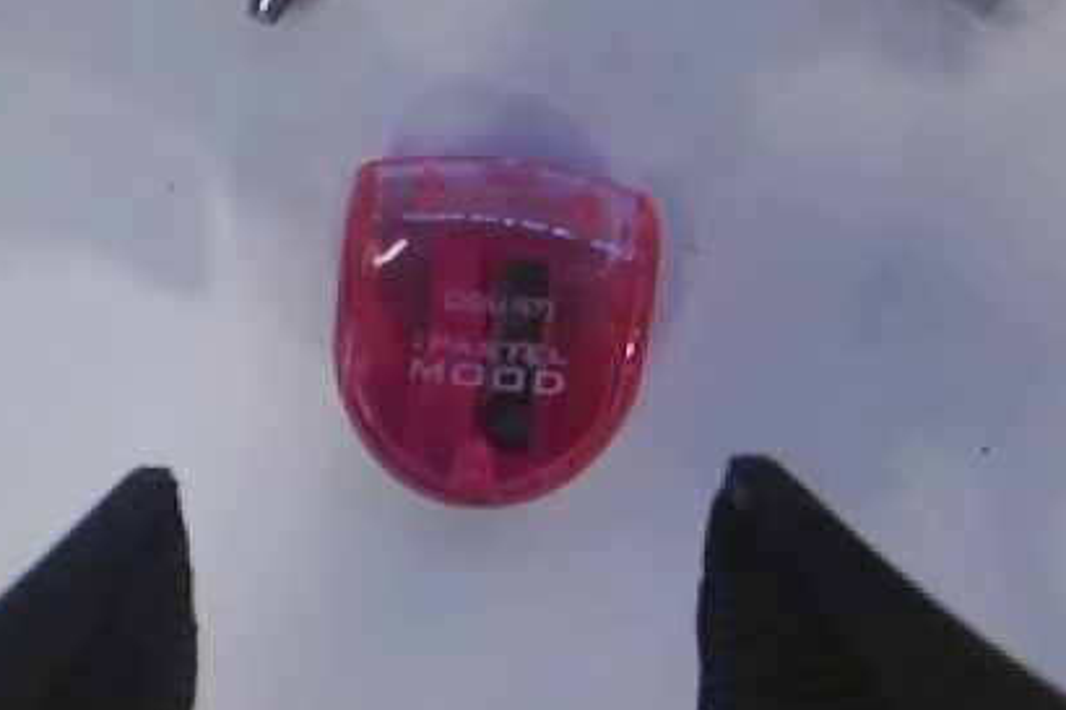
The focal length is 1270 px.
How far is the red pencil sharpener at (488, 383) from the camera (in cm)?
15.0
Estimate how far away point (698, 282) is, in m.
0.163
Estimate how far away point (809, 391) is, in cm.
16.7
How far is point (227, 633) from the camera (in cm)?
17.9
